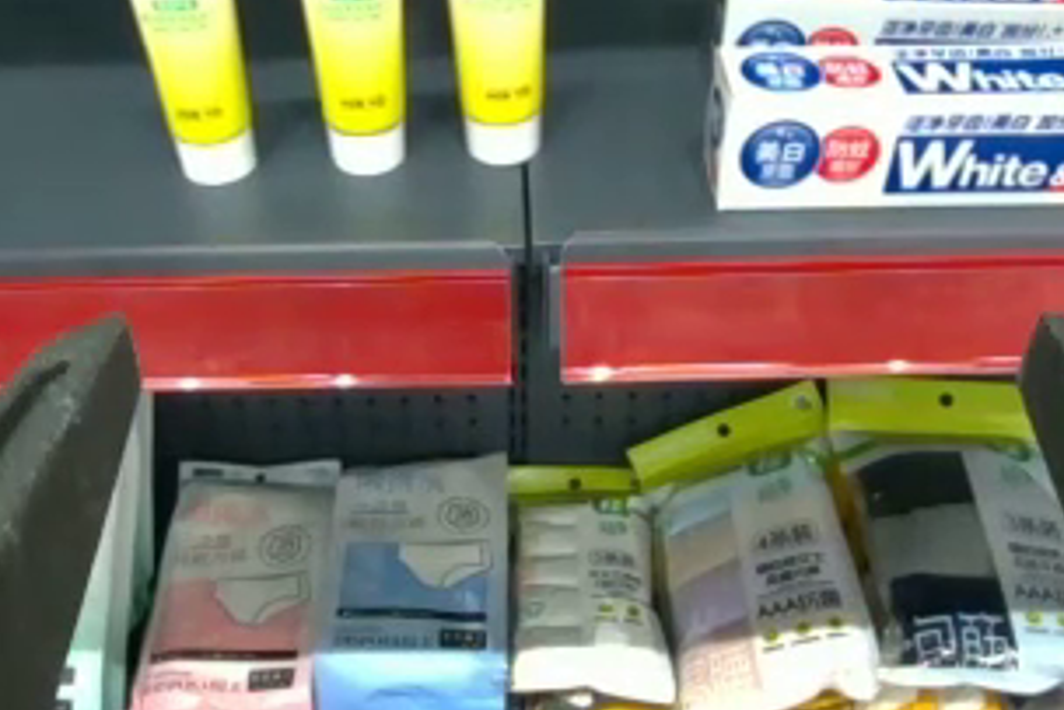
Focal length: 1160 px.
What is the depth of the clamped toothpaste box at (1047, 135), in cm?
38.4
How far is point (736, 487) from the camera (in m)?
0.762
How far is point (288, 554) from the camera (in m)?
0.770
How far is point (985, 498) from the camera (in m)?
0.687
